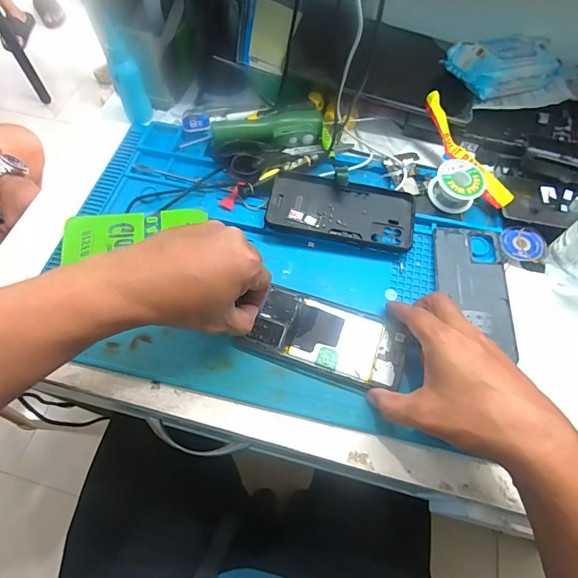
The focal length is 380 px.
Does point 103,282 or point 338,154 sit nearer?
point 103,282

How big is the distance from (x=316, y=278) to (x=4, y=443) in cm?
107.0

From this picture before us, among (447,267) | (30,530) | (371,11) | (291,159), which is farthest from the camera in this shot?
(30,530)

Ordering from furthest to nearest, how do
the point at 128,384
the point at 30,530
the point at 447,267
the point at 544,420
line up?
the point at 30,530 → the point at 447,267 → the point at 128,384 → the point at 544,420

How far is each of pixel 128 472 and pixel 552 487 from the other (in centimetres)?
46.7

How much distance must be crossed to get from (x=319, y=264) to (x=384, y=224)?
0.285 ft

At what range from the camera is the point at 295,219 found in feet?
1.391

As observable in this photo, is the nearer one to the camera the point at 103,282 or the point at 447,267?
the point at 103,282

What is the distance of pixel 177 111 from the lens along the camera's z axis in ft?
1.706

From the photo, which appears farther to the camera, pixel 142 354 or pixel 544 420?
pixel 142 354

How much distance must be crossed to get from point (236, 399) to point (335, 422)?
94 mm

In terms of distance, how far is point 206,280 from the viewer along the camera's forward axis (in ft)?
0.925

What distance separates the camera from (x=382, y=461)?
0.328 metres

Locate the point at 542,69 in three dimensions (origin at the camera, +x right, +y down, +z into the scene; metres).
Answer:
(0.326, -0.282, 0.491)

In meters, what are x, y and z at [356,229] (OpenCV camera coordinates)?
(0.074, -0.066, 0.424)

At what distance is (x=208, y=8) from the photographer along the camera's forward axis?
47.1cm

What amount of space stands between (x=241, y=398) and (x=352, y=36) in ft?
1.821

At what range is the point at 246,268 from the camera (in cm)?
29.3

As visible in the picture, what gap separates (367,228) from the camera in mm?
425

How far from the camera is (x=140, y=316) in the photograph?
27.1cm

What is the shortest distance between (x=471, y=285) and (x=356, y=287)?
0.120 m

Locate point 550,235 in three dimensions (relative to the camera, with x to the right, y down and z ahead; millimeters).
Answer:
(285, -58, 418)

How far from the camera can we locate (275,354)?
0.363 metres
